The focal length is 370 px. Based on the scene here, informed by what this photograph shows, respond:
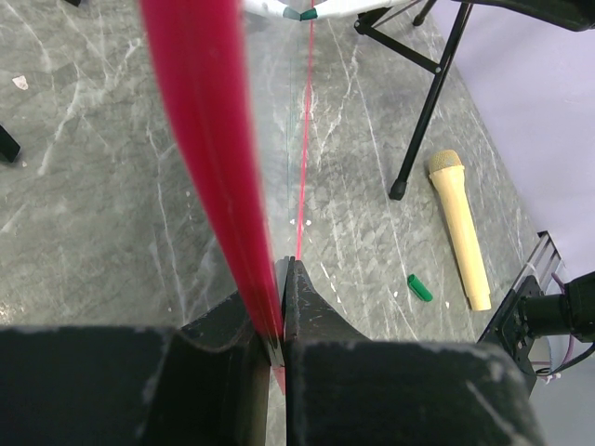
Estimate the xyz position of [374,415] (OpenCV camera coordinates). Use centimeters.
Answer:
(0.7, 1.6, 3.1)

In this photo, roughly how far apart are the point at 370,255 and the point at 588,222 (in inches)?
24.06

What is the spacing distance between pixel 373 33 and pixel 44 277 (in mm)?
468

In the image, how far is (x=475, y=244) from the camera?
51.3 centimetres

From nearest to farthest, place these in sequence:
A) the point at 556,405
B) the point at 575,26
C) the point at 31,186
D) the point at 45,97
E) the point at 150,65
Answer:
the point at 575,26
the point at 31,186
the point at 45,97
the point at 150,65
the point at 556,405

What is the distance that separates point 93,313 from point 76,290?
18mm

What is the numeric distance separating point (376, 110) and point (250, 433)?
1.663ft

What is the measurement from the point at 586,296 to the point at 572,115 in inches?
15.26

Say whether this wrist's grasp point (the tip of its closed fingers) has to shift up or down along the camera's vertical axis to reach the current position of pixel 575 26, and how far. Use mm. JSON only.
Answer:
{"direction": "up", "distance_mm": 109}

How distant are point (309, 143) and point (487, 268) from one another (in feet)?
1.246

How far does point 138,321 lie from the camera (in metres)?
0.251

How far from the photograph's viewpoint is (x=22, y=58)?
25.5 centimetres

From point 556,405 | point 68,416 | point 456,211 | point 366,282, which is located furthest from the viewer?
point 556,405

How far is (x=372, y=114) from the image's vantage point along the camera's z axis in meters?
0.508

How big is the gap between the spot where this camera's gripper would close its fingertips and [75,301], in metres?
0.162

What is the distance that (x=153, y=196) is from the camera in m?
0.284

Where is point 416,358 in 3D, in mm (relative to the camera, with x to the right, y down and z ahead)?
(11, 12, 34)

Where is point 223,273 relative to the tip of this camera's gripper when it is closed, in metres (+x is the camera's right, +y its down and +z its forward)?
(-0.054, 0.022, 0.152)

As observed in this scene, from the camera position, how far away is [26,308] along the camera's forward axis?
216 mm

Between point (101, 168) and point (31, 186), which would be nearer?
point (31, 186)

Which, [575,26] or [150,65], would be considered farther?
[150,65]

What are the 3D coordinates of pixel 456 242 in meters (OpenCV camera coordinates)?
(0.230, 0.024, 0.519)

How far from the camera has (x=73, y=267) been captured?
0.237 m

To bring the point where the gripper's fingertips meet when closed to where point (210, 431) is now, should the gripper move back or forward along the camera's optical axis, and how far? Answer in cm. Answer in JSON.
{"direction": "back", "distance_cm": 10.3}

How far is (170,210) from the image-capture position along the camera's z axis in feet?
0.948

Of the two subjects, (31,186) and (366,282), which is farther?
(366,282)

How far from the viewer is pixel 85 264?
242mm
